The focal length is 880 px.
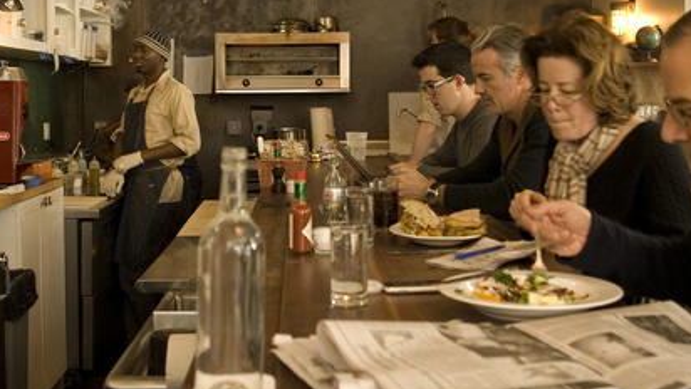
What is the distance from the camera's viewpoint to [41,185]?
13.6ft

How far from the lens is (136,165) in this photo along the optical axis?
5420 millimetres

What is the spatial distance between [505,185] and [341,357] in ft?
6.17

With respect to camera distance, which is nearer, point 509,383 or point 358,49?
point 509,383

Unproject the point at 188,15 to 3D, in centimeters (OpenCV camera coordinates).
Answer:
(-134, -153, 738)

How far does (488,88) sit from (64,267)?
2.57 meters

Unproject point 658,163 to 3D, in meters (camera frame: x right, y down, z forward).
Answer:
(0.79, -0.08, 2.25)

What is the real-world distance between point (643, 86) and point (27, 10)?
4.18 metres

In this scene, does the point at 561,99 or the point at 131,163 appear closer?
the point at 561,99

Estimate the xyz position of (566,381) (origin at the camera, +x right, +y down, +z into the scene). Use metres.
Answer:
(0.28, 0.23, 1.13)

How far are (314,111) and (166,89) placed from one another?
1854mm

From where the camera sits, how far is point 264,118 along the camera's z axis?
7.37 m

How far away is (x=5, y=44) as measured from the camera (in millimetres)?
4275

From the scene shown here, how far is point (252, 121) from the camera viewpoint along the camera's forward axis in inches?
290

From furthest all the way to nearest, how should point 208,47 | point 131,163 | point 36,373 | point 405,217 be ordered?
point 208,47, point 131,163, point 36,373, point 405,217

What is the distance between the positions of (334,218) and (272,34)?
5.38m

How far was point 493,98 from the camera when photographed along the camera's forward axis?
3320mm

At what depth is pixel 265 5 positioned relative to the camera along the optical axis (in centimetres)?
739

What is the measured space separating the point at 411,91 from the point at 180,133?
265cm

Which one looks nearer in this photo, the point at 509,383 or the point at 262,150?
the point at 509,383

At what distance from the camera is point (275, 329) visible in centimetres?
151

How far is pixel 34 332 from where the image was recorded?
4.10 metres

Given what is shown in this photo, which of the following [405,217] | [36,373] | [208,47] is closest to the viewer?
[405,217]
